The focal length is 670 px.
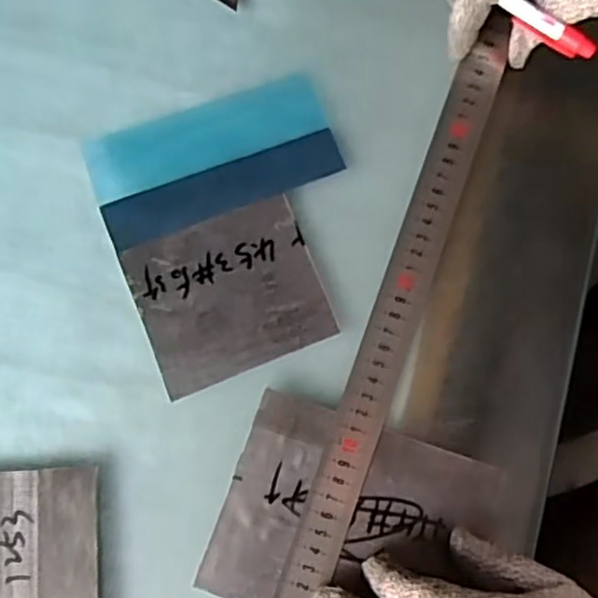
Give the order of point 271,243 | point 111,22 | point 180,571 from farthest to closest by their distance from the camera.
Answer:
1. point 111,22
2. point 271,243
3. point 180,571

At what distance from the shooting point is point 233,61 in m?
0.439

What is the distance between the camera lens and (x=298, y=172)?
41.2 centimetres

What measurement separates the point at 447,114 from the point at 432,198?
54 mm

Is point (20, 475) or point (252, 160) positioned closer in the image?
point (20, 475)

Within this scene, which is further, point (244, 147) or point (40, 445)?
point (244, 147)

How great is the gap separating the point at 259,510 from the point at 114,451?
8.9cm

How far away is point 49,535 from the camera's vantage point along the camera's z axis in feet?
1.162

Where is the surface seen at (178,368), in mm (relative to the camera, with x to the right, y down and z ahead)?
(-68, 40, 380)

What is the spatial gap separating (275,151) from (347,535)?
0.229 metres

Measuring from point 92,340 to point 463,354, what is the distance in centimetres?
21.6

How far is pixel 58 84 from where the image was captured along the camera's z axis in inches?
17.32

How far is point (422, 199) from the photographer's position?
0.404m

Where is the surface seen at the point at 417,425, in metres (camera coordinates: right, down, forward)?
(0.068, 0.072, 0.374)

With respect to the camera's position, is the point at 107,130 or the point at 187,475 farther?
the point at 107,130

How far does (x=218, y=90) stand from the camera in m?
0.432

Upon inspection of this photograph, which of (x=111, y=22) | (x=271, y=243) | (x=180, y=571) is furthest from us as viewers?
(x=111, y=22)

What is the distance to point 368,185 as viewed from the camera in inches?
16.29

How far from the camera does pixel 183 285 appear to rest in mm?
393

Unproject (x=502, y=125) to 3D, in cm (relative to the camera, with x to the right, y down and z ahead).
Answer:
(12.9, -10.9, 43.5)

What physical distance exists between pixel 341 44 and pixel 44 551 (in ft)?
1.151

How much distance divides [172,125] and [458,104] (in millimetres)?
174

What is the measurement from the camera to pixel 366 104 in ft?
1.407
